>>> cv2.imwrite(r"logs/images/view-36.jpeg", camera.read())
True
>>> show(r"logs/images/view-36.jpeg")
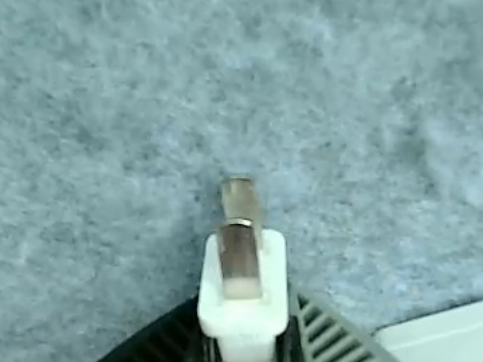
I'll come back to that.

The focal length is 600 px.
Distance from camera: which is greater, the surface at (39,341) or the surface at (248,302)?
The surface at (39,341).
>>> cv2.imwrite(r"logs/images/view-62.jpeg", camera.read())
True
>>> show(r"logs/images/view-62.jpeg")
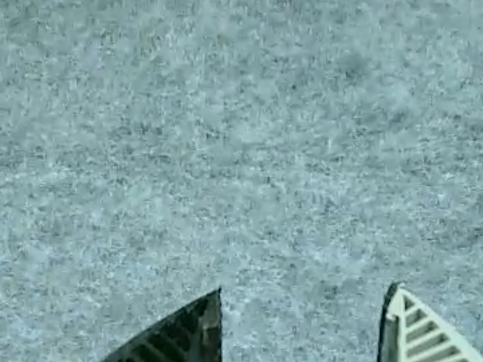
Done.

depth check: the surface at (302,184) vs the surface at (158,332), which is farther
The surface at (302,184).
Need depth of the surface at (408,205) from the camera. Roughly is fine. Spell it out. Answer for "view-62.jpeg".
Twenty centimetres.
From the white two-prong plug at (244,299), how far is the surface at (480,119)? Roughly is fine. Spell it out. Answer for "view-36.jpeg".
Five centimetres.
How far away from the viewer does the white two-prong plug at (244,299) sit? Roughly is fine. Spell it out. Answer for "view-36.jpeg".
Ten centimetres.
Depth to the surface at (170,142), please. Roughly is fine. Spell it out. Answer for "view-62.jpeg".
Twenty-two centimetres.
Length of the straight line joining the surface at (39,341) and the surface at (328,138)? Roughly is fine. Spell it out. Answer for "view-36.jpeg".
Seven centimetres.
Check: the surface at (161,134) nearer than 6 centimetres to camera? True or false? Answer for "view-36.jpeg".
False.
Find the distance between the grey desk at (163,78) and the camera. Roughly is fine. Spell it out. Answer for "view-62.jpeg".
Twenty-two centimetres.
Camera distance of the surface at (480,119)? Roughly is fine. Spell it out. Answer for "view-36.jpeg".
Ten centimetres.
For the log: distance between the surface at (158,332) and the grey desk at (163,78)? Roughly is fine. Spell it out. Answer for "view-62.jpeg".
Thirteen centimetres.
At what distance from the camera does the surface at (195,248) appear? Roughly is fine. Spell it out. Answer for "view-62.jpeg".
Twenty-one centimetres.
